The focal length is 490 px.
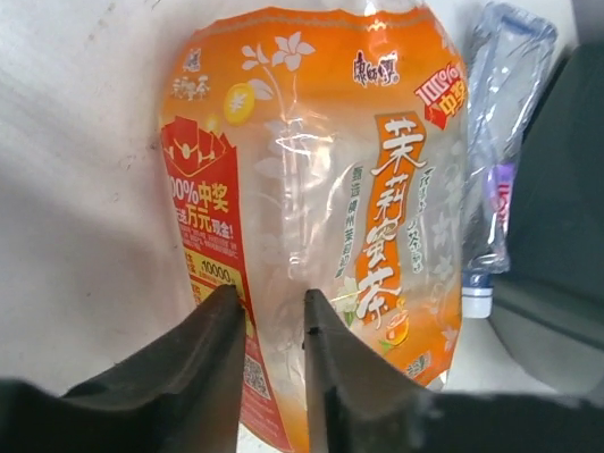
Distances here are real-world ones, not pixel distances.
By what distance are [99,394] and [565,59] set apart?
43.7 cm

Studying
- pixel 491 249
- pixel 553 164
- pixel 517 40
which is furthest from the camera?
pixel 553 164

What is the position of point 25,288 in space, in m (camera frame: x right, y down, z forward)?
(-0.085, 0.019, 0.146)

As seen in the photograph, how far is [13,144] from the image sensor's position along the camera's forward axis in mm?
135

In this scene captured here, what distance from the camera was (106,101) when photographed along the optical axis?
0.494 feet

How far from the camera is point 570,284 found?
0.288 meters

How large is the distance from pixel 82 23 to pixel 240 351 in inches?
4.11

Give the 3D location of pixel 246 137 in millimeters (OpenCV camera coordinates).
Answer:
(-14, -21, 120)

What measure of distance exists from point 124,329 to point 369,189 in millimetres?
101

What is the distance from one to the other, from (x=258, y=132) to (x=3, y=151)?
0.074 m

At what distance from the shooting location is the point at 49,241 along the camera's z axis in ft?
0.486

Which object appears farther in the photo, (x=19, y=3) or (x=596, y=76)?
(x=596, y=76)

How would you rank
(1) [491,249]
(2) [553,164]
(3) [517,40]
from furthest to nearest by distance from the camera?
1. (2) [553,164]
2. (1) [491,249]
3. (3) [517,40]

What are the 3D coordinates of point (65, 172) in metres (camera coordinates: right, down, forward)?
(-0.072, -0.016, 0.147)

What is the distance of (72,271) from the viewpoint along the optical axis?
6.12 inches

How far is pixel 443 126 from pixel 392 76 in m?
0.030

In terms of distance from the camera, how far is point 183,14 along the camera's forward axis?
0.161 m

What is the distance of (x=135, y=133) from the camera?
16.0 cm

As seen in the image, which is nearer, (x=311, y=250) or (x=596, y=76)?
(x=311, y=250)

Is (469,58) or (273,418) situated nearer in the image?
(273,418)

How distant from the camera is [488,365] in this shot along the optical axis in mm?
448

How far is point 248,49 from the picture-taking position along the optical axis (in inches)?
4.81

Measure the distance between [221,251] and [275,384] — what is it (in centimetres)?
4.2
